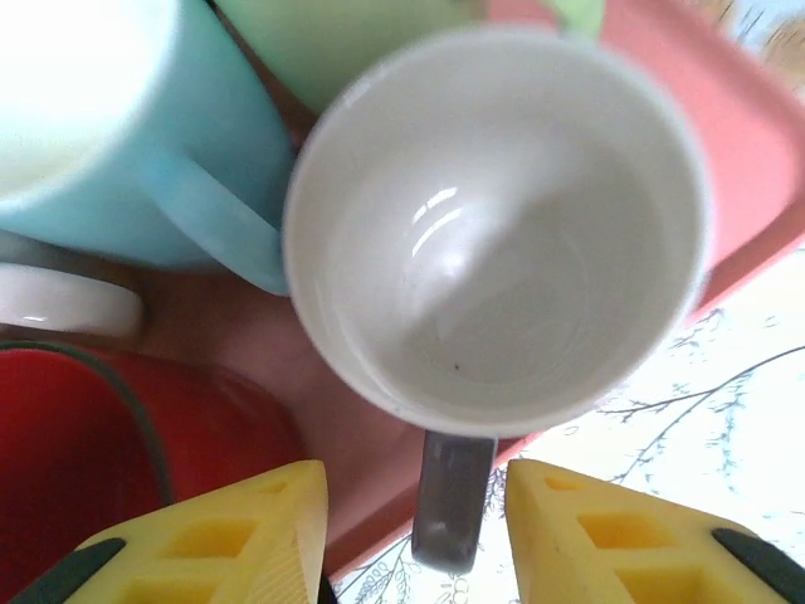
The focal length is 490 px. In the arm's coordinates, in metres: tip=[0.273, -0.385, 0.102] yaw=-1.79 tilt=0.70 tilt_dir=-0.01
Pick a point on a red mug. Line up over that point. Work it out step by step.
Red mug: pixel (84, 468)
Spot straight below the gripper: (425, 475)
Offset right in the picture ≈ -0.123 m
Offset up in the picture ≈ -0.004 m
Picture right, in the arm's axes = (cos(yaw), sin(yaw)) = (cos(-1.79), sin(-1.79)) = (-0.217, -0.976)
Picture up, in the arm's axes = (-sin(yaw), cos(yaw)) = (0.976, -0.217)
Move = offset right × picture right + offset up × picture up = -0.123 × (-0.217, -0.976) + (-0.004) × (0.976, -0.217) = (0.023, 0.121) m
Goal = tip + move = (0.273, -0.385) + (0.023, 0.121) = (0.296, -0.264) m
Distance to move = √(0.023² + 0.121²) = 0.123 m
Lined up before the move (within 0.02 m)? 0.123 ≥ 0.02, so no
